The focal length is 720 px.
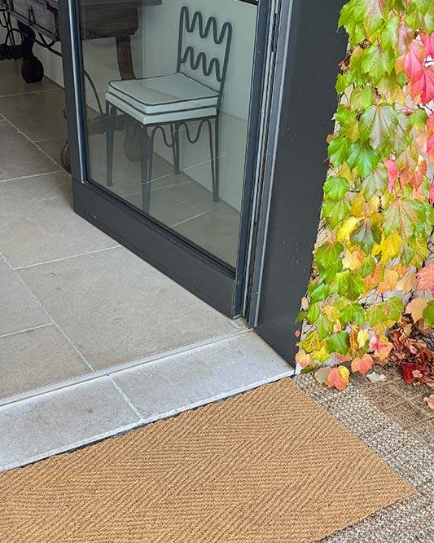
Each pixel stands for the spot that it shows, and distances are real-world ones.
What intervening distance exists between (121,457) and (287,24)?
1.19 metres

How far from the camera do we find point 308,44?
6.11 ft

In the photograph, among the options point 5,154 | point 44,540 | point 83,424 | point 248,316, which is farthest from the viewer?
point 5,154

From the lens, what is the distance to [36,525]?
1620 millimetres

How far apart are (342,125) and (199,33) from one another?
0.67 metres

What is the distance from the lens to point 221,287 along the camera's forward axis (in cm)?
237

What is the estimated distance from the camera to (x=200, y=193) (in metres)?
2.42

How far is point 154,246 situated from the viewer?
8.61ft

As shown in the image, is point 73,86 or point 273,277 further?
point 73,86

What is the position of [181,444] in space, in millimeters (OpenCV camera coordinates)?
(-94, 456, 1880)

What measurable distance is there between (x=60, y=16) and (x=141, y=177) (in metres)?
0.64

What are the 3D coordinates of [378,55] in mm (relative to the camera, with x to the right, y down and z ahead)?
(357, -476, 1657)

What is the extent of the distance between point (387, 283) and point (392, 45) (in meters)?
0.65

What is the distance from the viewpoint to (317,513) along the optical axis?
170 centimetres

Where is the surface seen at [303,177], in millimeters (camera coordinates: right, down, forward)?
(232, -252, 1980)

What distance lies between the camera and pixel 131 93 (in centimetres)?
254

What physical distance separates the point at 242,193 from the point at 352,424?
75cm

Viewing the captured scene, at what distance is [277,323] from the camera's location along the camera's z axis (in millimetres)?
2207

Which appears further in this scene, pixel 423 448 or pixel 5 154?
pixel 5 154

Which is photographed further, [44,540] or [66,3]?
[66,3]

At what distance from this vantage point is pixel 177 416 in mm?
1979

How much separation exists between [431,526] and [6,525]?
3.26 ft

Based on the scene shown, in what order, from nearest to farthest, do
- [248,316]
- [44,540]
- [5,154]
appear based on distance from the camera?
[44,540]
[248,316]
[5,154]
